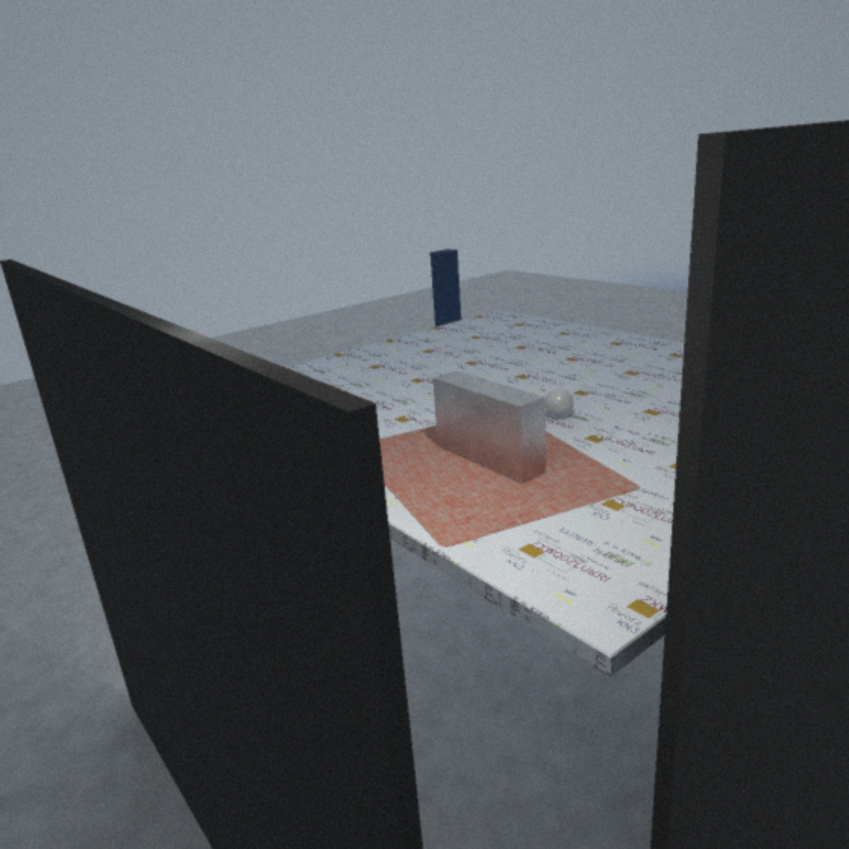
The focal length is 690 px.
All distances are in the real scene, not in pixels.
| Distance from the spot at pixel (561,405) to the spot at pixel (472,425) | 0.241 m |
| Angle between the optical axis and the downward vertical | 68 deg |
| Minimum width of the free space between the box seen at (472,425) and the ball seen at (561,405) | 0.173 m |
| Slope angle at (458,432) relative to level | 90 deg |
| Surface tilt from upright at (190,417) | 0 deg |
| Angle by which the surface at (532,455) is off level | 90 deg |
